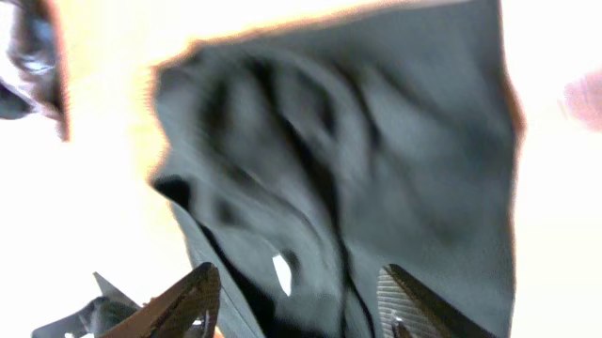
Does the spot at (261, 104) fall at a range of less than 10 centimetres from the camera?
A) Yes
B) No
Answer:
B)
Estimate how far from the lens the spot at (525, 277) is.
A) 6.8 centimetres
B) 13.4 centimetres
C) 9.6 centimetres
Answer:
B)
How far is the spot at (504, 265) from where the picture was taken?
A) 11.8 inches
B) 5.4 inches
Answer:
B)
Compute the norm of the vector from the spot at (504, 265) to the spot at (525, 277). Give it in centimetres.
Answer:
0.9 centimetres.
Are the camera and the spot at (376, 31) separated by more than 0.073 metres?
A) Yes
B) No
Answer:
A)
